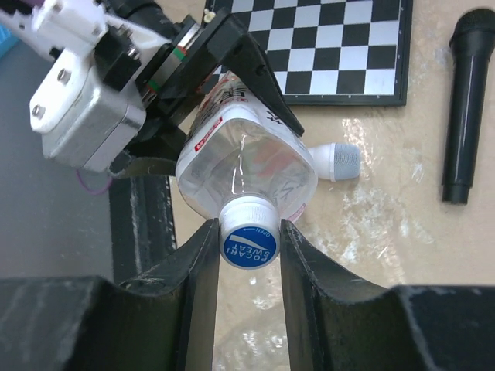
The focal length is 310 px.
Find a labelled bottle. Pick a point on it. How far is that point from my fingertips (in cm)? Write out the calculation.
Where the fingertips would meet: at (250, 226), depth ≈ 14.9 cm
Labelled bottle: at (246, 174), depth ≈ 16.9 cm
Ahead = object depth - fingertip depth = 16.9 - 14.9 = 2.0 cm
Right of the fingertips ≈ -0.3 cm
Down from the fingertips ≈ -2.7 cm
Straight-line distance = √(ahead² + right² + down²) = √(2.0² + (-0.3)² + (-2.7)²) = 3.4 cm
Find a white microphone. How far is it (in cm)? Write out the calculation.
Position in the image: (337, 160)
Edges: (333, 143), (338, 180)
Span in pixels = √((338 - 333)² + (180 - 143)²) = 37 px
Actual span ≈ 4.6 cm
Depth = focal length × actual span / span in pixels = 310 × 4.6 / 37 = 38.5 cm
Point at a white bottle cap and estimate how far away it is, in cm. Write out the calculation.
Position in the image: (250, 219)
Edges: (249, 195), (249, 269)
Span in pixels = 269 - 195 = 74 px
Actual span ≈ 3.5 cm
Depth = focal length × actual span / span in pixels = 310 × 3.5 / 74 = 14.7 cm
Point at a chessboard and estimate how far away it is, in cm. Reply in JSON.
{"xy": [337, 52], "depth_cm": 41.4}
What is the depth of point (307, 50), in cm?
42.9
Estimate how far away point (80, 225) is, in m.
0.506
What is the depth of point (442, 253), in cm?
34.9
